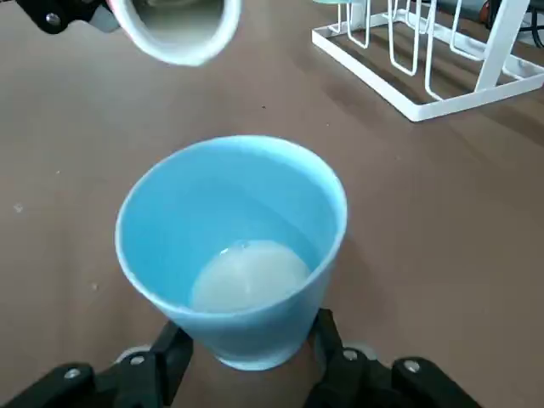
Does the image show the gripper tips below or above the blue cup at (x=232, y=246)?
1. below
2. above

1.

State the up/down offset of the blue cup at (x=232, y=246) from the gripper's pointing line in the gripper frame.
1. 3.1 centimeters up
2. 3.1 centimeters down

1.

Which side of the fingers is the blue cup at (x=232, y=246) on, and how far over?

1.2 centimeters to the left.

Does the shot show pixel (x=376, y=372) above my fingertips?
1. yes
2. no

2.

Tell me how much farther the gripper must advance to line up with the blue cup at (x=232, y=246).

1.8 centimeters.

